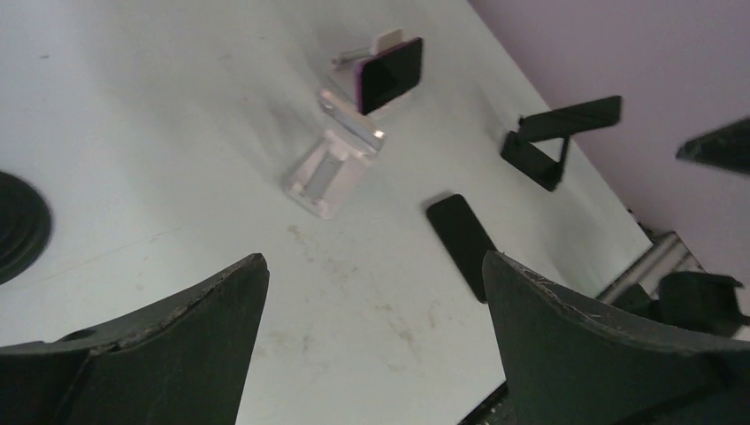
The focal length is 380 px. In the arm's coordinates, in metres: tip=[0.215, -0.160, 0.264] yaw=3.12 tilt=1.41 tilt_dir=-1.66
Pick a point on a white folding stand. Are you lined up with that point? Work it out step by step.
White folding stand: at (329, 173)
Where the gripper would land if it went straight down: (270, 356)
Gap right in the image ≈ 0.028 m
Gap up in the image ≈ 0.180 m
Image right, in the arm's axes = (cos(yaw), sin(yaw)) = (cos(3.12), sin(3.12)) = (-1.000, 0.022)
Image up, in the arm's axes = (-sin(yaw), cos(yaw)) = (-0.022, -1.000)
Move = gap right × image right + gap up × image up = 0.028 × (-1.000, 0.022) + 0.180 × (-0.022, -1.000) = (-0.032, -0.179) m
New position = tip + move = (0.215, -0.160) + (-0.032, -0.179) = (0.183, -0.339) m
Distance to move = √((-0.032)² + (-0.179)²) = 0.182 m
Lined up (within 0.02 m)? 0.182 ≥ 0.02, so no
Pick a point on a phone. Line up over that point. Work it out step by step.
Phone: at (454, 221)
Where the gripper would land if it went straight down: (270, 356)
Gap right in the image ≈ 0.219 m
Gap up in the image ≈ 0.187 m
Image right, in the arm's axes = (cos(yaw), sin(yaw)) = (cos(3.12), sin(3.12)) = (-1.000, 0.022)
Image up, in the arm's axes = (-sin(yaw), cos(yaw)) = (-0.022, -1.000)
Move = gap right × image right + gap up × image up = 0.219 × (-1.000, 0.022) + 0.187 × (-0.022, -1.000) = (-0.223, -0.182) m
New position = tip + move = (0.215, -0.160) + (-0.223, -0.182) = (-0.008, -0.342) m
Distance to move = √((-0.223)² + (-0.182)²) = 0.288 m
Already lined up (within 0.02 m)? 0.288 ≥ 0.02, so no
